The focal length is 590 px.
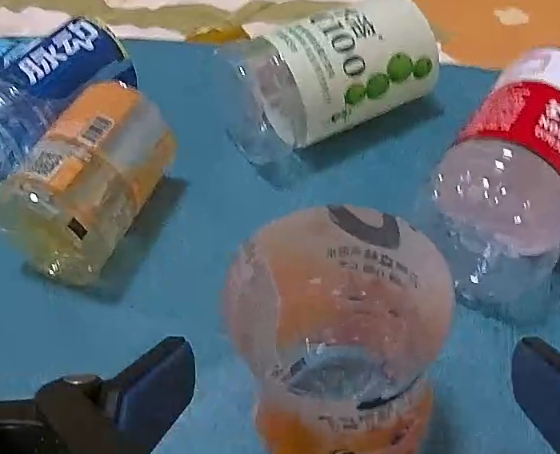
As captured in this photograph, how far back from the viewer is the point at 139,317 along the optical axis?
0.251 meters

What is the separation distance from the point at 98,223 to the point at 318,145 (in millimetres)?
125

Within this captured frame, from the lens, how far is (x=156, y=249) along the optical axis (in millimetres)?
274

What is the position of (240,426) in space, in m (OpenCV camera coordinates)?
(-0.016, 0.074, 0.214)

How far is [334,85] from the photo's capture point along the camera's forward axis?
0.272 meters

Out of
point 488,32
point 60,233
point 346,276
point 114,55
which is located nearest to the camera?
point 346,276

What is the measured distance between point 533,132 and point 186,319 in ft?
0.525

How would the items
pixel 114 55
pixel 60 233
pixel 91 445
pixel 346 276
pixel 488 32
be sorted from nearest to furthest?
1. pixel 91 445
2. pixel 346 276
3. pixel 60 233
4. pixel 114 55
5. pixel 488 32

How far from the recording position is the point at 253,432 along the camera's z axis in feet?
0.695

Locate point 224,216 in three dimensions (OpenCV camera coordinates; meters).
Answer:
(-0.026, -0.005, 0.284)

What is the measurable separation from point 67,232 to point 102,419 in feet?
0.518

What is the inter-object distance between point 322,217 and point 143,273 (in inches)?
5.13

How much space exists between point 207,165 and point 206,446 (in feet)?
0.493

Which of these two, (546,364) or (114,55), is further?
(114,55)

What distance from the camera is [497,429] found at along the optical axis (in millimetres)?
200

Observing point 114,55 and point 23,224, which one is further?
point 114,55

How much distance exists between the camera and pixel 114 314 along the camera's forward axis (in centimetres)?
25.2

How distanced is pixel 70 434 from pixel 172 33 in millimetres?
765

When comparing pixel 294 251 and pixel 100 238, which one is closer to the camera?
pixel 294 251

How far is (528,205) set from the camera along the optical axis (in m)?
0.208

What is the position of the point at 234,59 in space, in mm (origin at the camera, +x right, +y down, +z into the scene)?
(-23, -80, 280)

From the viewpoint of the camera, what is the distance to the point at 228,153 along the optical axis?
31.4 cm

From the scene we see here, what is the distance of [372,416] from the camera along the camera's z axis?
0.142 m
